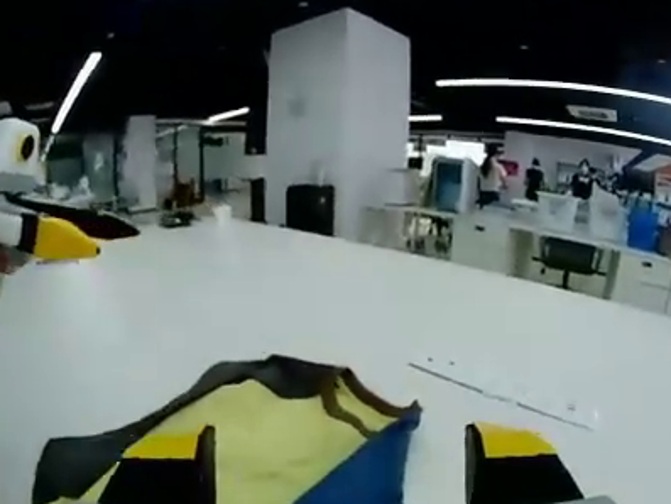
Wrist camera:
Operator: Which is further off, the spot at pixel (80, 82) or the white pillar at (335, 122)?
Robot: That's the spot at pixel (80, 82).
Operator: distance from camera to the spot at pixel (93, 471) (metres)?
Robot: 0.232 metres from the camera.
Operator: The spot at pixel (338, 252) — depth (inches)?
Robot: The spot at pixel (338, 252) sits about 46.2 inches away.
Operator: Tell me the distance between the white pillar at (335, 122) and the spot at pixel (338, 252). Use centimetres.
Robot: Just about 210.9 centimetres.
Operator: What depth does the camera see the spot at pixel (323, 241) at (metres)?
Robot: Close to 1.355 metres.
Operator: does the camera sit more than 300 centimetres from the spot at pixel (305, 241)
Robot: no
